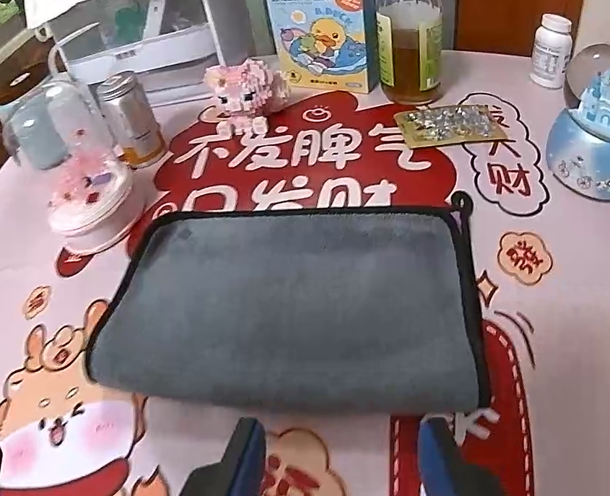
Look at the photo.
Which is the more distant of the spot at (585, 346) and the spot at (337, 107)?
the spot at (337, 107)
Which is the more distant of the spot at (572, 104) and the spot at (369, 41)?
the spot at (369, 41)
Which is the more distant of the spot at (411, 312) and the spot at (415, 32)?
the spot at (415, 32)
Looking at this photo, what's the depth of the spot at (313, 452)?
roughly 0.268 metres
